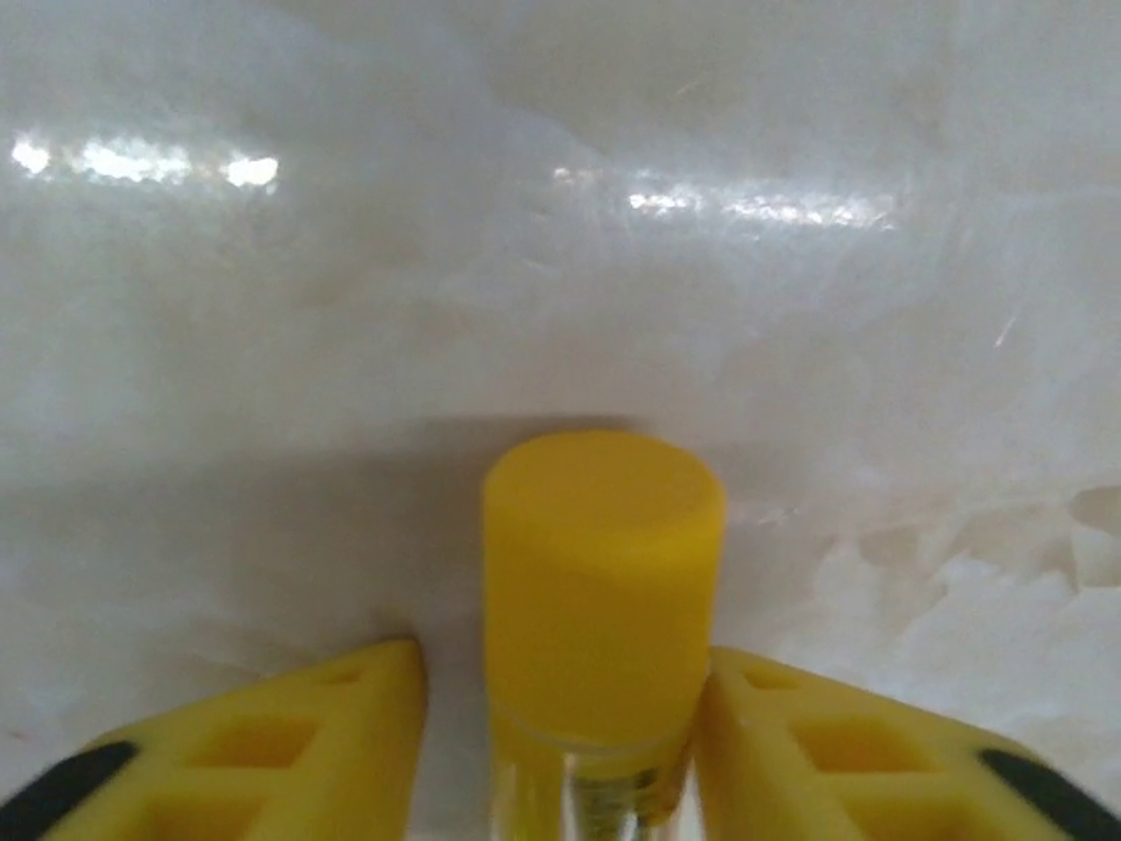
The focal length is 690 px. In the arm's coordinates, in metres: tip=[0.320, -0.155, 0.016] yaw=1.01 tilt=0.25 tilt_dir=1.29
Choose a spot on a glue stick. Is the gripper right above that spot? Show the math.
Glue stick: at (601, 521)
Where the gripper would land: (554, 677)
Offset right in the picture: about 0.000 m
Offset up in the picture: about 0.034 m
Picture right, in the arm's axes = (cos(yaw), sin(yaw)) = (cos(1.01), sin(1.01)) = (0.532, 0.847)
Picture up, in the arm's axes = (-sin(yaw), cos(yaw)) = (-0.847, 0.532)
Move = offset right * picture right + offset up * picture up = 0.000 * (0.532, 0.847) + 0.034 * (-0.847, 0.532) = (-0.029, 0.018) m
New position = tip + move = (0.320, -0.155) + (-0.029, 0.018) = (0.291, -0.137) m
Distance to move = sqrt((-0.029)^2 + 0.018^2) = 0.034 m
Lined up (within 0.02 m)? 0.034 >= 0.02, so no
